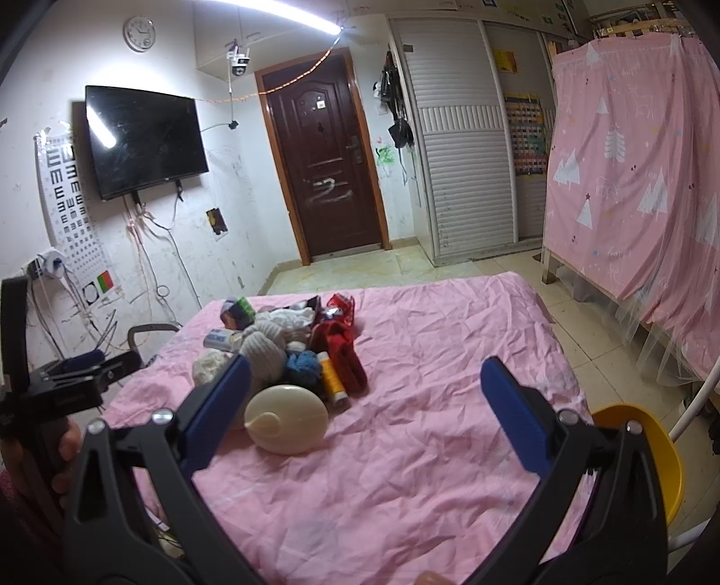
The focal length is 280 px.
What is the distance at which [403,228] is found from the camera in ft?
8.804

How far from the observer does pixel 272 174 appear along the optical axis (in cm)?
238.2

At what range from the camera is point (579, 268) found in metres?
1.193

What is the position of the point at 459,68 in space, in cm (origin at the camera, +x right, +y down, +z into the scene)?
(69.2, -157.0, 148.3)

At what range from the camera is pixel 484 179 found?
186.0cm

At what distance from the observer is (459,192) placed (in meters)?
1.910

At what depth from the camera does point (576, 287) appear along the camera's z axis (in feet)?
4.356

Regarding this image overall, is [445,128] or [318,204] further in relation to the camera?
[318,204]

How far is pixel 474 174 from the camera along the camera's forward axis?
1.846m

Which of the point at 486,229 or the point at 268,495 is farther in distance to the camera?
the point at 486,229

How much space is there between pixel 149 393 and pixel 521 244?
2472 millimetres

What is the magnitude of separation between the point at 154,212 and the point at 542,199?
2770 mm

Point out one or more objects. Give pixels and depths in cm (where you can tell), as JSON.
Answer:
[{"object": "pink bed", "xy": [431, 432], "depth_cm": 19.2}, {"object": "yellow bin", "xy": [666, 463]}]

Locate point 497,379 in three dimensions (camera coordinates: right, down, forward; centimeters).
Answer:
(5.1, 3.7, 9.5)

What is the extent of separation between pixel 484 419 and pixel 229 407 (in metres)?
0.183

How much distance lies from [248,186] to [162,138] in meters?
1.322

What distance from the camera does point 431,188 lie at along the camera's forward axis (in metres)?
1.898

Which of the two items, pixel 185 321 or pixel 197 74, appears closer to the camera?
pixel 185 321
